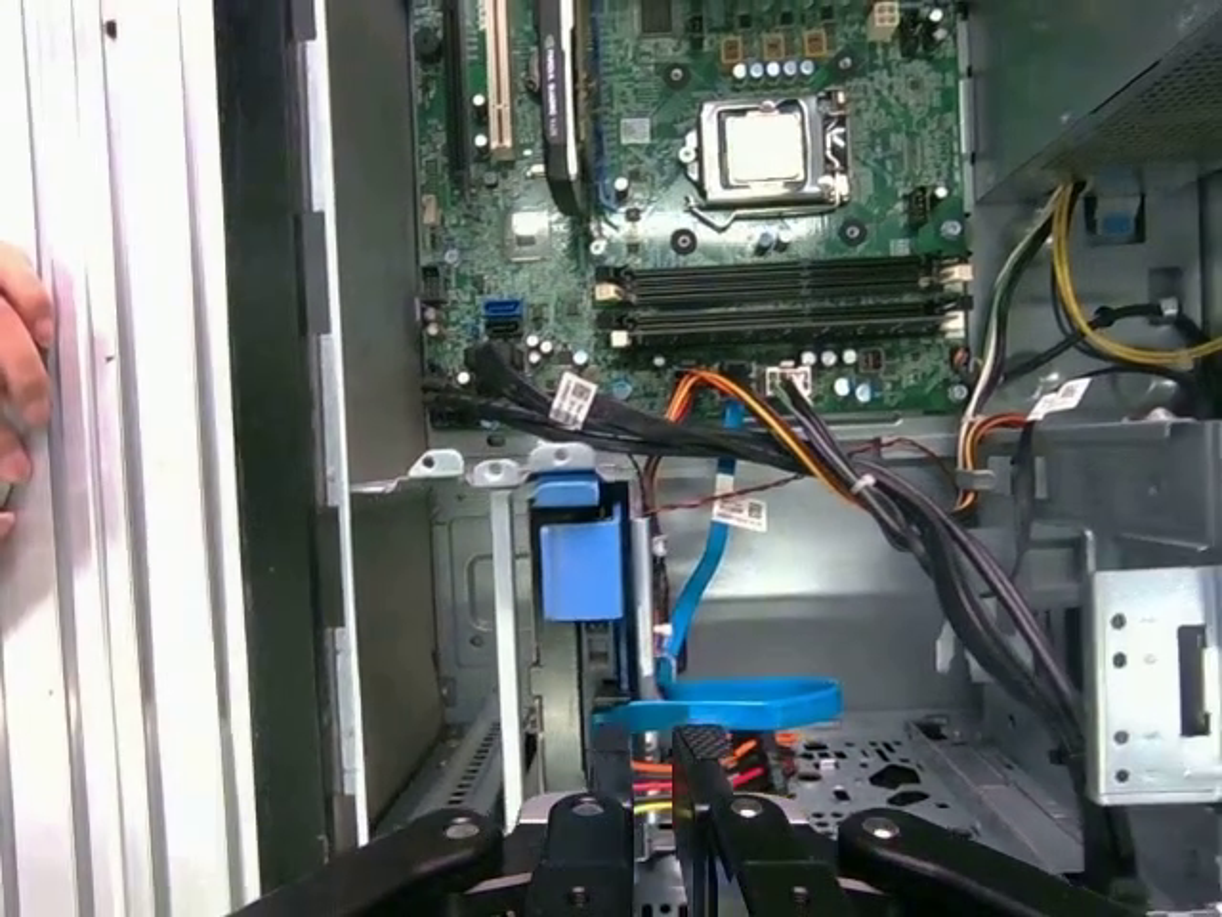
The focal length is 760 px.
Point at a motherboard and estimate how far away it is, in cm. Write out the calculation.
Location: (669, 186)
Edges: (421, 208), (965, 208)
Size in the image = 965 - 421 = 544 px
Actual size ≈ 24.5 cm
Distance = focal length × actual size / size in the image = 760 × 24.5 / 544 = 34.2 cm
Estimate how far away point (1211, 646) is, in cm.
19.2
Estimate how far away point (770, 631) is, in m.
0.362
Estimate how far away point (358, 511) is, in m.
0.207
